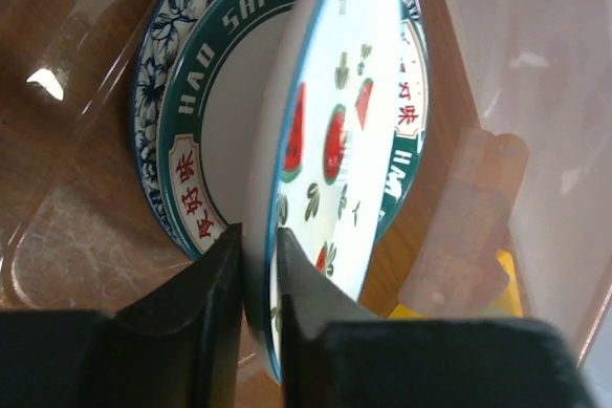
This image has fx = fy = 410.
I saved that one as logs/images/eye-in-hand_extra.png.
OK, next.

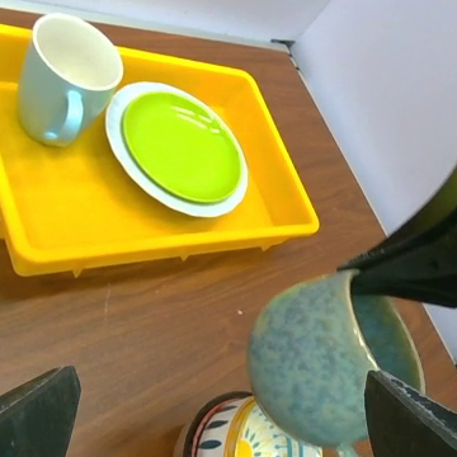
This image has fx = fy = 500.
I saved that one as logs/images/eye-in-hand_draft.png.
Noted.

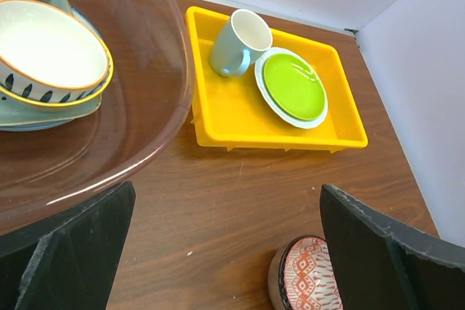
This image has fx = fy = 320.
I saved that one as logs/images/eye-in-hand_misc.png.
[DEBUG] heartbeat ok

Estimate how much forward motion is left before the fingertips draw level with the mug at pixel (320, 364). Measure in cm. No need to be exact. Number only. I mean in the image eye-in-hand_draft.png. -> 8
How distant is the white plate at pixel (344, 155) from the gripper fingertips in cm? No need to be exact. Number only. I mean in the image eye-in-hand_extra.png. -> 8
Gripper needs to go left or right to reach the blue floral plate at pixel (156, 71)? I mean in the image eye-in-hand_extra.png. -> left
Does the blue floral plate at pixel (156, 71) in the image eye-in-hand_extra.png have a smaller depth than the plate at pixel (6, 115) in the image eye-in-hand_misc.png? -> Yep
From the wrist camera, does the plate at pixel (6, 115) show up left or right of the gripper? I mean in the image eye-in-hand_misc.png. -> left
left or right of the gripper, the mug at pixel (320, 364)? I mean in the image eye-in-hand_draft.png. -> right
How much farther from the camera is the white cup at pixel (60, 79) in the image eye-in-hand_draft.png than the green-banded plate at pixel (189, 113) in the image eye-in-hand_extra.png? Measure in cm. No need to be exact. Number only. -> 23
